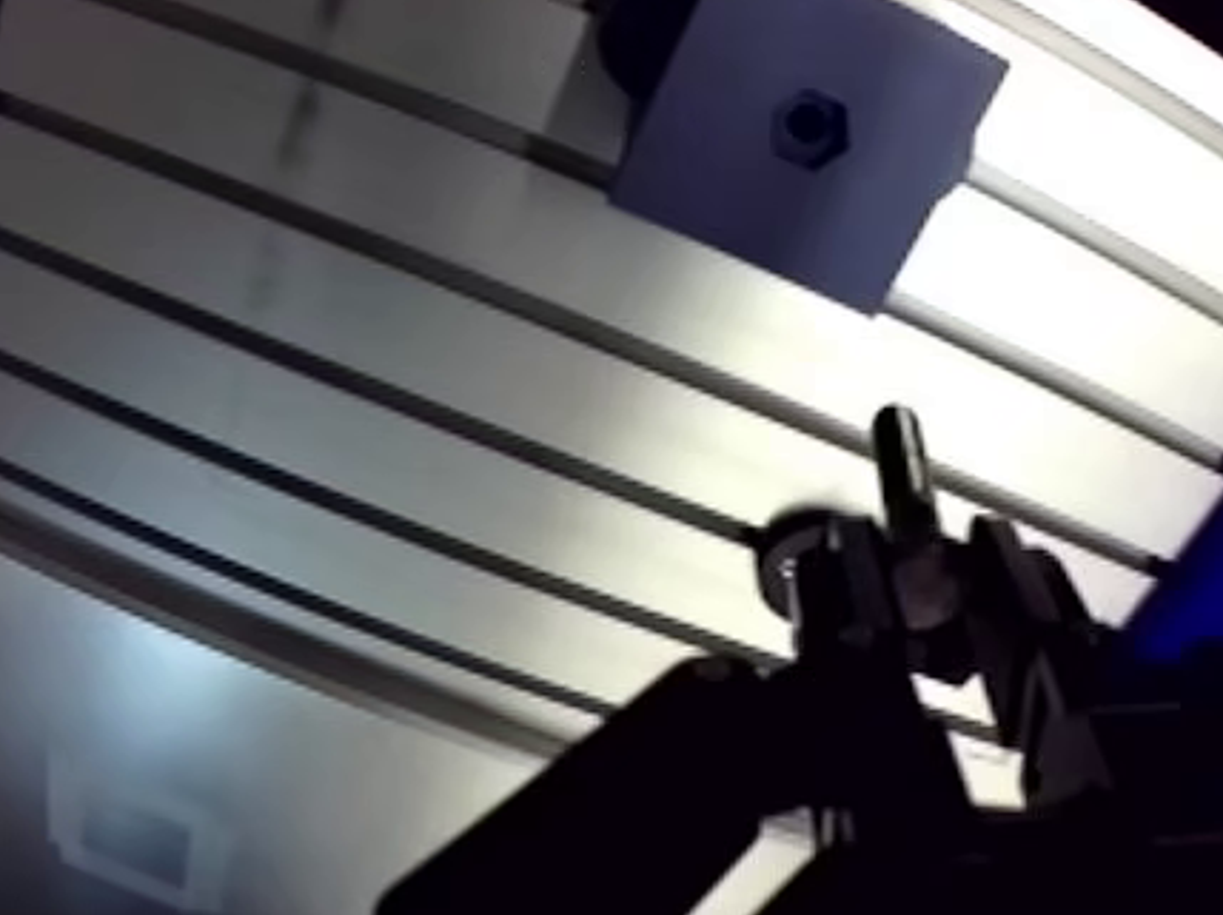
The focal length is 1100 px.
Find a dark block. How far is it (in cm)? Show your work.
Location: (813, 112)
Edges: (668, 63), (946, 190)
Apparent size = √((946 - 668)² + (190 - 63)²) = 306 px
Actual size ≈ 7.4 cm
Depth = focal length · actual size / apparent size = 1100 · 7.4 / 306 = 26.6 cm
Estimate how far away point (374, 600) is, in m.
0.405
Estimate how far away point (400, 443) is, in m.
0.372
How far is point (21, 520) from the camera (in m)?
0.387
